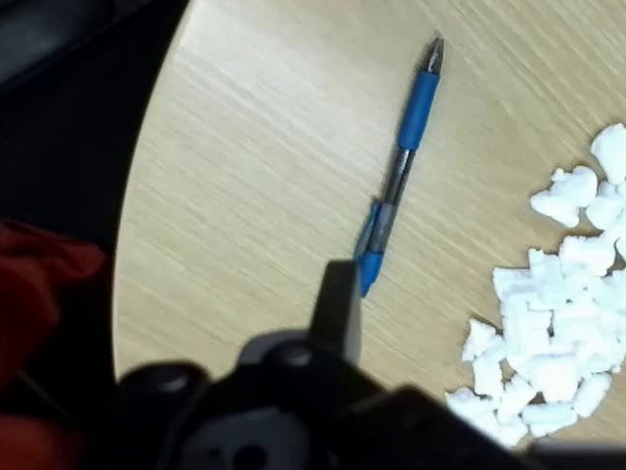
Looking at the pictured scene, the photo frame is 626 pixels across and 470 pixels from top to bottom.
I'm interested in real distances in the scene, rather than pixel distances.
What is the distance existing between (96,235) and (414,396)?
22.81 inches

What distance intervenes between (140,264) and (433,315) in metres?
0.169

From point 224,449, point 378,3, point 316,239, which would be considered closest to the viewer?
point 224,449

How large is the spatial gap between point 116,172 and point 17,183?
0.076m

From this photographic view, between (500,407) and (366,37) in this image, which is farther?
(500,407)

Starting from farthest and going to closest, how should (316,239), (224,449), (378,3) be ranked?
1. (316,239)
2. (378,3)
3. (224,449)

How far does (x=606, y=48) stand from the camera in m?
0.354

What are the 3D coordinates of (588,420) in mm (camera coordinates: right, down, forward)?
(186, 126, 462)

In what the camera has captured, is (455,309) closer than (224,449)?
No

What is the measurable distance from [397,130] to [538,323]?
15.1 cm

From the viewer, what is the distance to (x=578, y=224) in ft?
1.281

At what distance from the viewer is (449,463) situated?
84 mm

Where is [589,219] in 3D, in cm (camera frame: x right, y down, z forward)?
(15.7, -0.9, 38.4)

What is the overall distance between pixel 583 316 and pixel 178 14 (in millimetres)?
412

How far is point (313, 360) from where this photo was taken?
116 mm

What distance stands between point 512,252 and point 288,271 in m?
0.130

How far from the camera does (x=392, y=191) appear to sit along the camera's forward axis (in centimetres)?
37.7

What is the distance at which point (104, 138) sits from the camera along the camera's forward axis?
24.07 inches

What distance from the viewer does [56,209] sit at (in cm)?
62.9

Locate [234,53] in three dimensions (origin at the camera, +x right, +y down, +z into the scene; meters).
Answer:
(-0.037, -0.089, 0.350)

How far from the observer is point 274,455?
11.9 cm

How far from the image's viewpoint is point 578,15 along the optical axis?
0.346m
